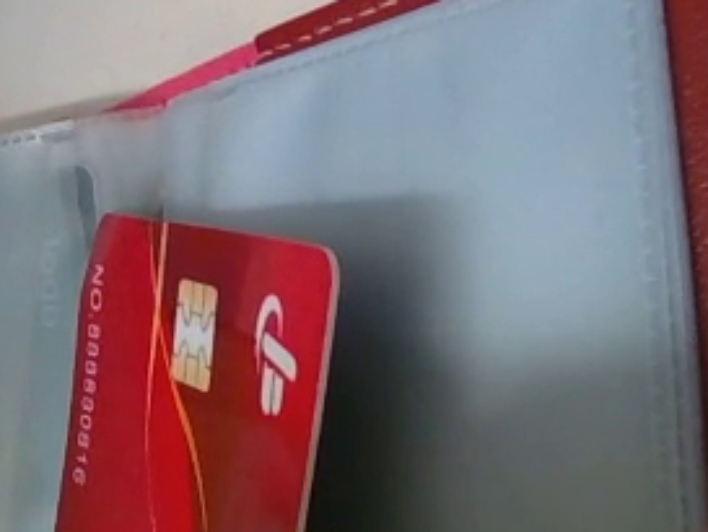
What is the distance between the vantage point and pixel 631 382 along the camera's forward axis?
3.26 inches

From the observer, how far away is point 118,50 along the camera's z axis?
0.141m

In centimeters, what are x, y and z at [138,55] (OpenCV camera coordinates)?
(-3.0, -2.9, 13.7)

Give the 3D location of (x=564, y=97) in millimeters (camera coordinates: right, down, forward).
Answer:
(18, -14, 88)

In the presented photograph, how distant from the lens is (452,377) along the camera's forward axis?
93 mm

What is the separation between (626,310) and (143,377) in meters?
0.052

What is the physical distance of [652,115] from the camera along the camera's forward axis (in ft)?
0.271

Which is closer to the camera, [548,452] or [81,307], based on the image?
[548,452]

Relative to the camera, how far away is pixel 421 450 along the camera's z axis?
0.095 meters

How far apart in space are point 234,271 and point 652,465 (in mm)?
41

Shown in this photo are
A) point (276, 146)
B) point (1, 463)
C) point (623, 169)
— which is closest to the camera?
point (623, 169)

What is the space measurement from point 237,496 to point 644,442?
36 mm

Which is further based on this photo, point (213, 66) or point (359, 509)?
point (213, 66)

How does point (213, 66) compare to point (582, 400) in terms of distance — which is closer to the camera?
point (582, 400)

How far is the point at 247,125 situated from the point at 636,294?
48 millimetres

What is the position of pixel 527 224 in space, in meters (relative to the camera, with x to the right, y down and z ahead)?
(0.015, -0.004, 0.089)

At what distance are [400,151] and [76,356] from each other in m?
0.048

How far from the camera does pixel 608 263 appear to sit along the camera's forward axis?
0.084 meters

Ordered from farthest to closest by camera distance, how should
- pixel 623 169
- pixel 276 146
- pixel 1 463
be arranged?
1. pixel 1 463
2. pixel 276 146
3. pixel 623 169

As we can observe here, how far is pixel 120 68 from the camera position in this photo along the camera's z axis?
14.0cm

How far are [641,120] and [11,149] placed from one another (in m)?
0.087

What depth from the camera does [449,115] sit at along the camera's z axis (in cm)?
9.5

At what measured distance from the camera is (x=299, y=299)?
88 millimetres
